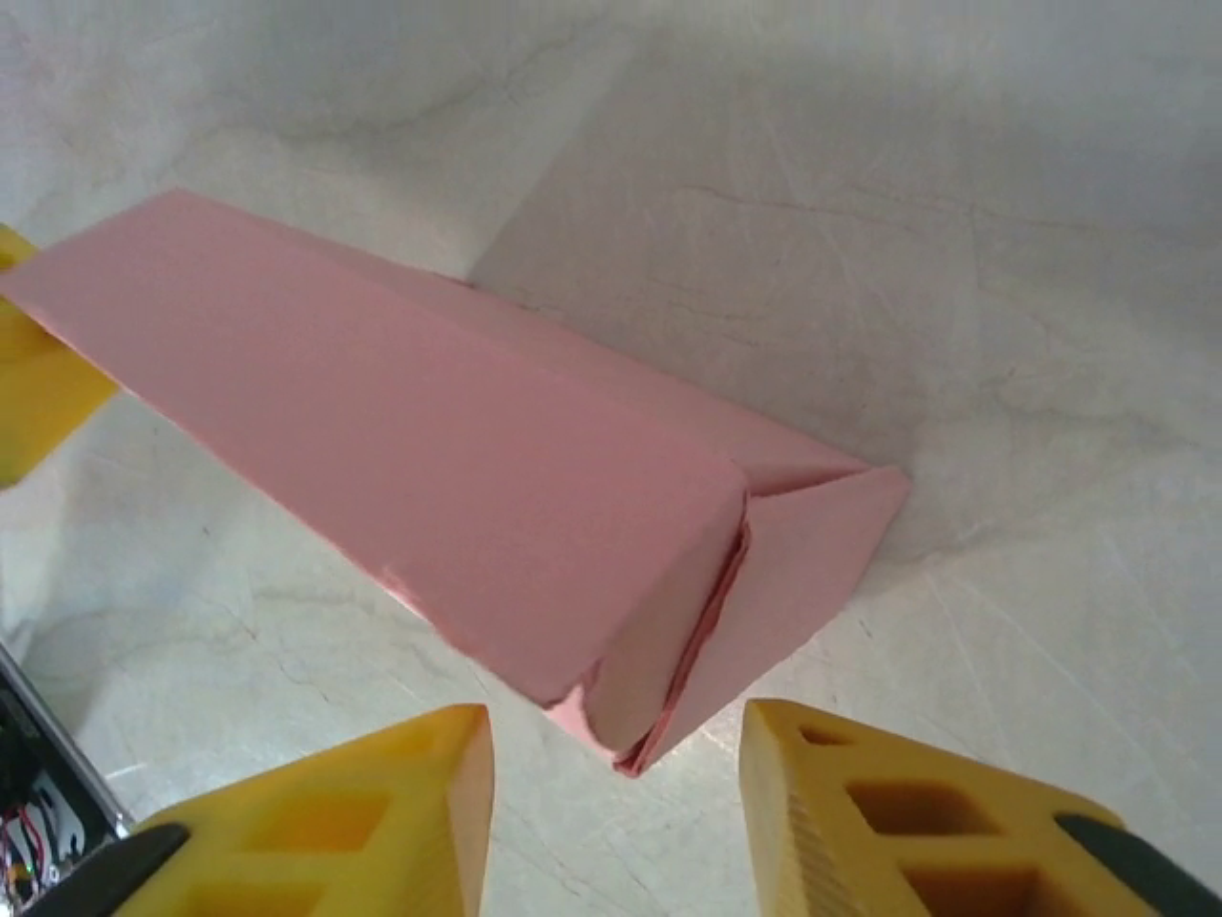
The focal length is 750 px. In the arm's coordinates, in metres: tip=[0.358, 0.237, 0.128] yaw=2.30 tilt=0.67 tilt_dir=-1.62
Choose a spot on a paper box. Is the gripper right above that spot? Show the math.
Paper box: pixel (621, 539)
Spot straight below the gripper: (822, 598)
Offset right in the picture ~ -0.001 m
Offset up in the picture ~ 0.025 m
Picture right, in the arm's axes = (cos(yaw), sin(yaw)) = (cos(2.30), sin(2.30)) = (-0.666, 0.746)
Picture up, in the arm's axes = (-sin(yaw), cos(yaw)) = (-0.746, -0.666)
Move = offset right * picture right + offset up * picture up = -0.001 * (-0.666, 0.746) + 0.025 * (-0.746, -0.666) = (-0.018, -0.017) m
New position = tip + move = (0.358, 0.237) + (-0.018, -0.017) = (0.340, 0.220) m
Distance to move = sqrt((-0.018)**2 + (-0.017)**2) = 0.025 m
Lined up (within 0.02 m)? 0.025 >= 0.02, so no
